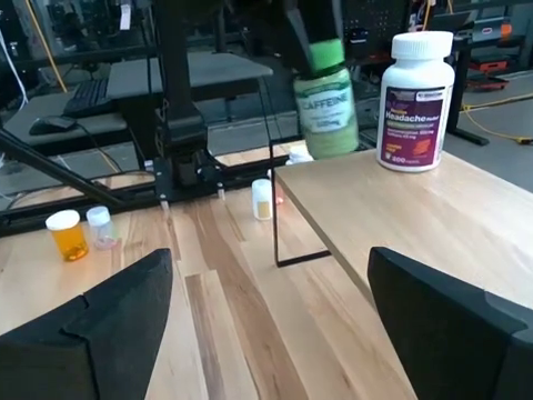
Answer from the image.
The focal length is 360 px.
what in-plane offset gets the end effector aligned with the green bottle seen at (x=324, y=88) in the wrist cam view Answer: You point straight at the green bottle seen at (x=324, y=88) after moving 6.7 cm right and 3.7 cm up.
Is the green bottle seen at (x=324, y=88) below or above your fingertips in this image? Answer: In the image, the green bottle seen at (x=324, y=88) is above the fingertips.
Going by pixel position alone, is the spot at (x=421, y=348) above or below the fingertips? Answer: The spot at (x=421, y=348) appears below the fingertips in the image.
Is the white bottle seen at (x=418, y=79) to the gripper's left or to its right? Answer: Aligning the TCP with the white bottle seen at (x=418, y=79) requires a shift to the right.
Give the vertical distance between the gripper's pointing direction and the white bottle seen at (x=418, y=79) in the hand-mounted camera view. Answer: For the arm to point straight at the white bottle seen at (x=418, y=79), its up/down shift in the gripper's own frame is 4.5 cm up.
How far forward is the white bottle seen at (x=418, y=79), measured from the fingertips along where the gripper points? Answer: Along the gripper's pointing direction, the white bottle seen at (x=418, y=79) lies ahead of the fingertips by 26.4 cm.
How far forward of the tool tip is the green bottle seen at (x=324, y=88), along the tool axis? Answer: The approach-axis offset between the TCP and the green bottle seen at (x=324, y=88) is 25.8 cm.
